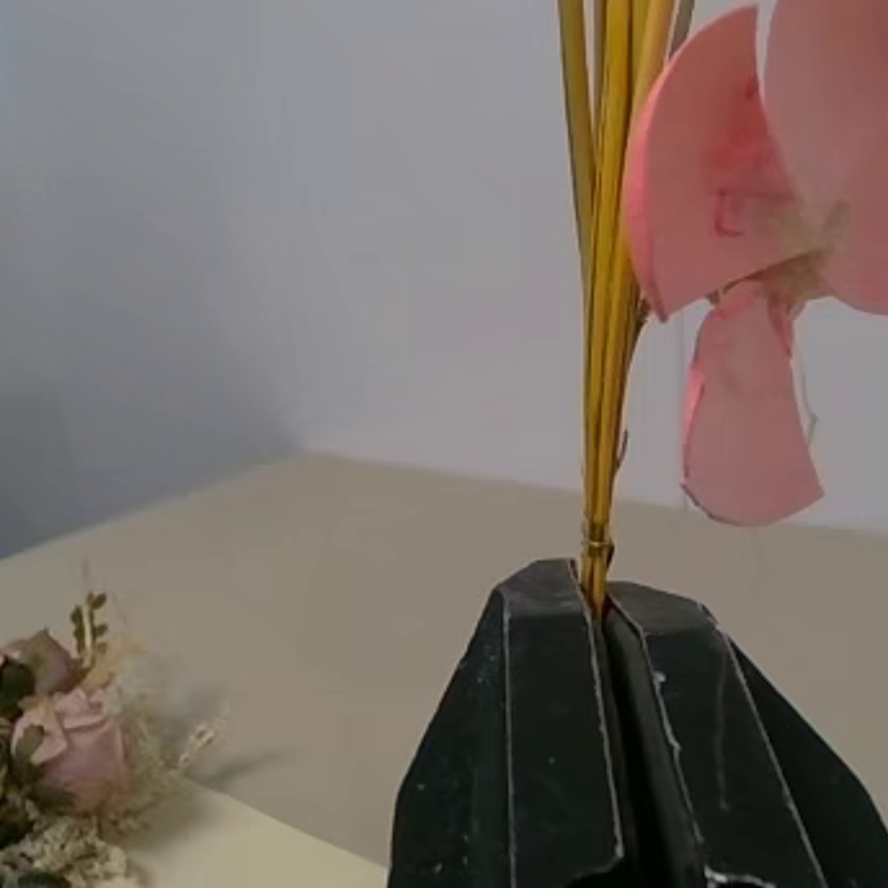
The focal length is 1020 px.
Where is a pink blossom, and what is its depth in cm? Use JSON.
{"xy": [68, 731], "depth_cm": 38.3}
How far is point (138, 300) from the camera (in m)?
1.019
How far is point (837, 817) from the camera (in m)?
0.065
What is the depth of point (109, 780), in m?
0.392
